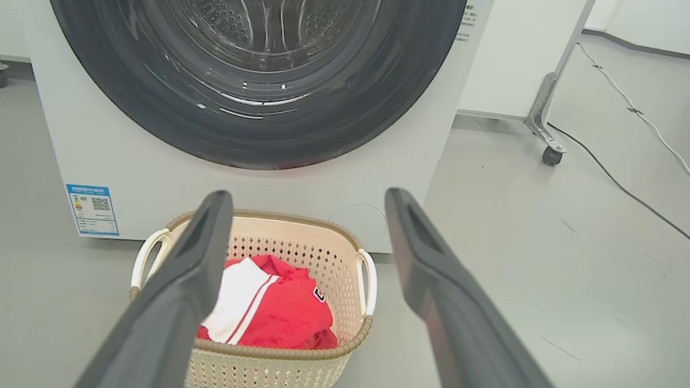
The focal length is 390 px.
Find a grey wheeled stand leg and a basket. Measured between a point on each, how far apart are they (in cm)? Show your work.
Grey wheeled stand leg: pixel (537, 118), depth: about 123.2 cm
Basket: pixel (232, 370), depth: about 44.6 cm
Offset in the image plane: about 90.6 cm
Depth offset = 123.2 - 44.6 = 78.6 cm
Distance = sqrt(offset in the image plane^2 + depth offset^2) = sqrt(90.6^2 + 78.6^2) = 119.9 cm
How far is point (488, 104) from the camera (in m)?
1.264
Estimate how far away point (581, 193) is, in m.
1.050
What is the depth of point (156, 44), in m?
0.490
